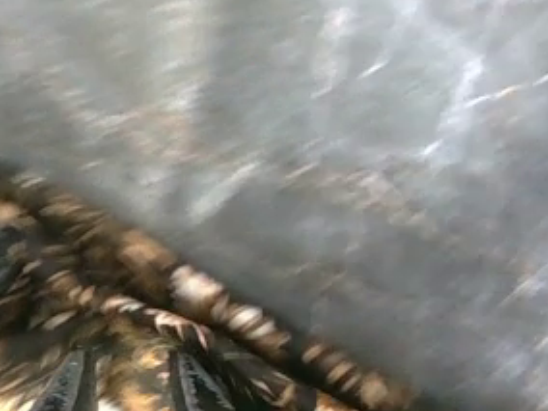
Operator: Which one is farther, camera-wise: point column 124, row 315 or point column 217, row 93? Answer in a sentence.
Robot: Depth comparison of point column 124, row 315 and point column 217, row 93: the farther is point column 124, row 315.
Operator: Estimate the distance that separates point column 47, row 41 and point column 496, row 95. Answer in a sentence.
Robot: The distance from point column 47, row 41 to point column 496, row 95 is 74mm.
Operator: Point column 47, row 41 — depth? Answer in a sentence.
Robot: The depth of point column 47, row 41 is 125mm.
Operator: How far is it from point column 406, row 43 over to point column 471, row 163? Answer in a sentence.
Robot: The straight-line distance between point column 406, row 43 and point column 471, row 163 is 16mm.
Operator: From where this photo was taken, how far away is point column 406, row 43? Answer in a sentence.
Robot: Point column 406, row 43 is at a depth of 90mm.
